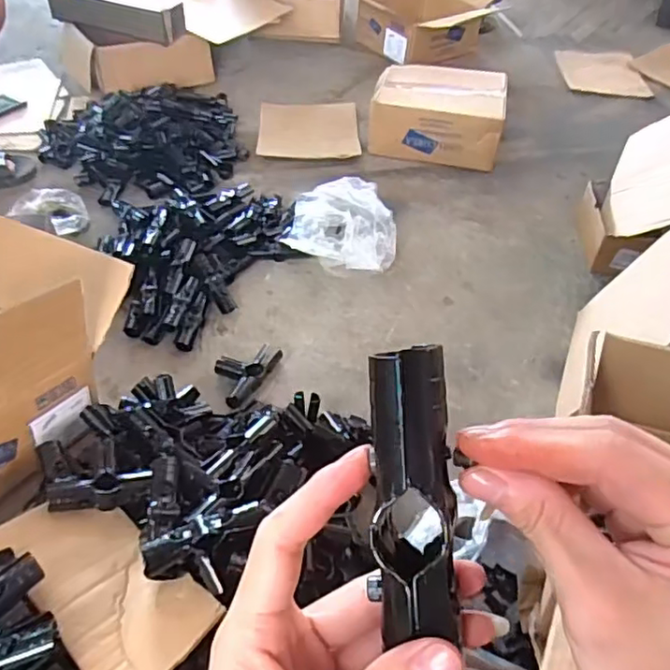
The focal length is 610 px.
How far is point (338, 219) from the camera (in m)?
1.24
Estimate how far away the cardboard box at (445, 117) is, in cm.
160.7
